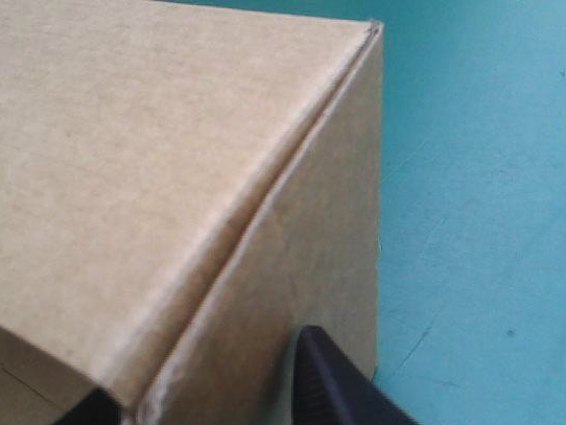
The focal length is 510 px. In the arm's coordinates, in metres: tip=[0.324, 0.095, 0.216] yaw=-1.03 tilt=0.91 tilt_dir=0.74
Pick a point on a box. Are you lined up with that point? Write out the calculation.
Box: at (107, 158)
Going straight down, the gripper lands at: (236, 361)
Gap right in the picture ≈ -0.014 m
Gap up in the picture ≈ 0.026 m
Picture right, in the arm's axes = (cos(yaw), sin(yaw)) = (cos(-1.03), sin(-1.03)) = (0.515, -0.857)
Picture up, in the arm's axes = (-sin(yaw), cos(yaw)) = (0.857, 0.515)
Move = gap right * picture right + gap up * picture up = -0.014 * (0.515, -0.857) + 0.026 * (0.857, 0.515) = (0.015, 0.025) m
New position = tip + move = (0.324, 0.095) + (0.015, 0.025) = (0.339, 0.120) m
Distance to move = sqrt(0.015^2 + 0.025^2) = 0.029 m
Lined up (within 0.02 m)? 0.029 >= 0.02, so no
